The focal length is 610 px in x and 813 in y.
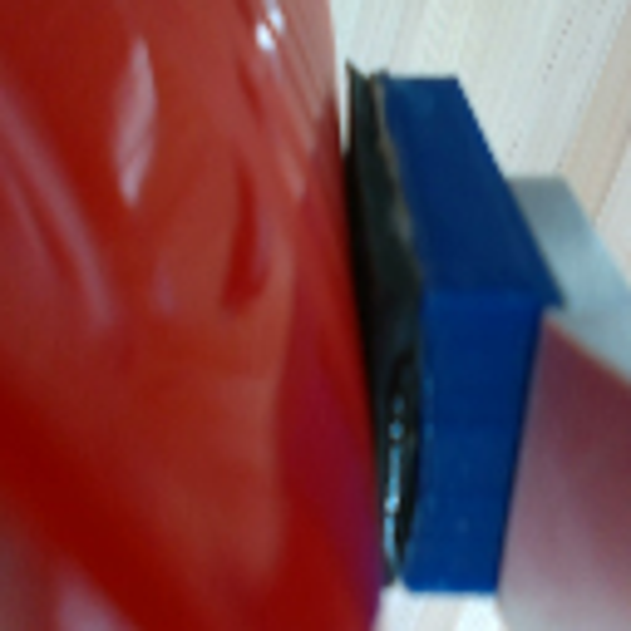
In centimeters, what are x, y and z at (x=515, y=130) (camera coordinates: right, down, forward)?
(10.7, -7.4, 33.2)

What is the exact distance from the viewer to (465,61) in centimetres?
31.5

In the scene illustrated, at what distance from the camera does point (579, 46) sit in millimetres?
315

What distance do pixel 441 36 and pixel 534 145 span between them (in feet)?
0.236

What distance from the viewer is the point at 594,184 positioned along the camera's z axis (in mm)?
348

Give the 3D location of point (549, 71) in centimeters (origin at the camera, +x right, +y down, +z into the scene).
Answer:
(12.1, -9.4, 31.9)

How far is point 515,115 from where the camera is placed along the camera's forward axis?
328 mm

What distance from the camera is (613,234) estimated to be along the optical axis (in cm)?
36.2

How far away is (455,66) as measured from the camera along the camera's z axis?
1.036 feet

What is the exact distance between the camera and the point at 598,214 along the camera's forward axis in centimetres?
35.5

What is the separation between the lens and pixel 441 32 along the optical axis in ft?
1.012

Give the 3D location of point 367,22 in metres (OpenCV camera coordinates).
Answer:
(0.025, -0.109, 0.305)

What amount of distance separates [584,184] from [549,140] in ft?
0.103

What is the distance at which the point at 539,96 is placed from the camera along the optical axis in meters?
0.325
